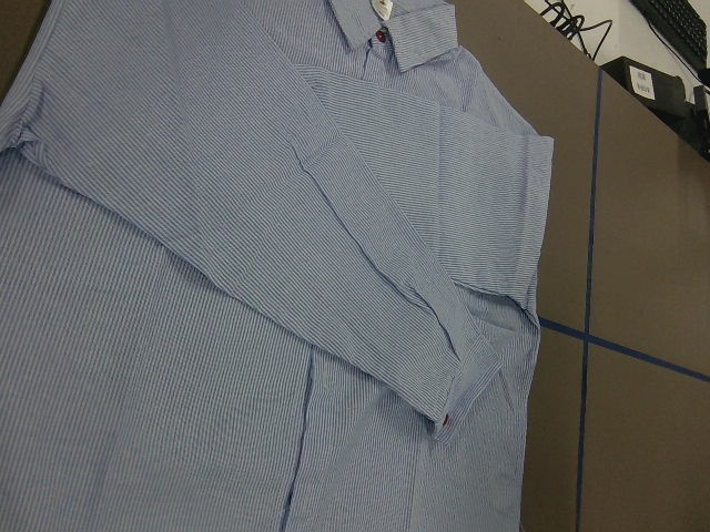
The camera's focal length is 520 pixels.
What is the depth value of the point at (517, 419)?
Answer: 55.6 cm
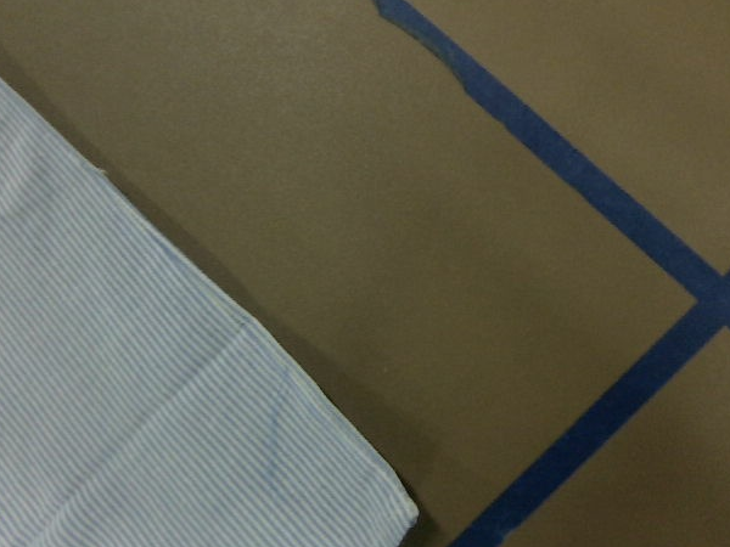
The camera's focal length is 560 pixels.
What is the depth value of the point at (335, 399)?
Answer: 18.4 cm
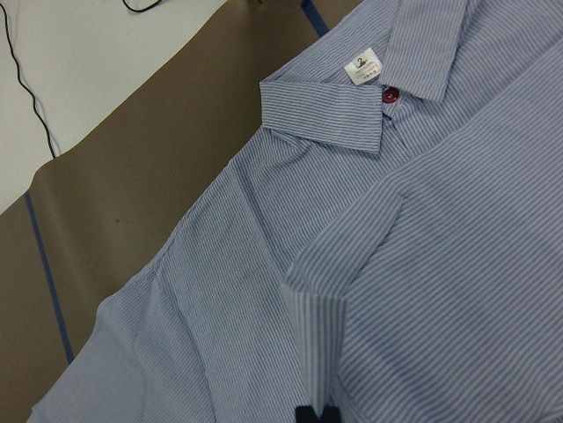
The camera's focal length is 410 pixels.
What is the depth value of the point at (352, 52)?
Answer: 33.4 cm
